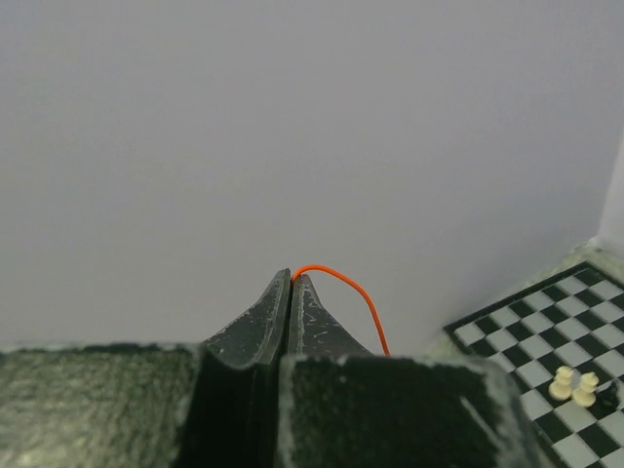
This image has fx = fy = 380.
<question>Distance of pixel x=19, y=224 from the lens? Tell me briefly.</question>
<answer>Roughly 32.9 cm.</answer>
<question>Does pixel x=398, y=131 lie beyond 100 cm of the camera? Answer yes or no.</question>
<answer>No.</answer>
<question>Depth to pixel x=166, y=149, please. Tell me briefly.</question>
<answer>35.2 cm, roughly.</answer>
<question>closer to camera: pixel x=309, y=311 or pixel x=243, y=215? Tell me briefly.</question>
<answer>Closer: pixel x=309, y=311</answer>
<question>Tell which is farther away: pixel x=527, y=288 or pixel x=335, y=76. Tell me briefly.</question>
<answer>My answer is pixel x=527, y=288.</answer>
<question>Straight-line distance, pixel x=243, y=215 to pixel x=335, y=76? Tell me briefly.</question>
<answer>Estimated: 17.5 cm.</answer>
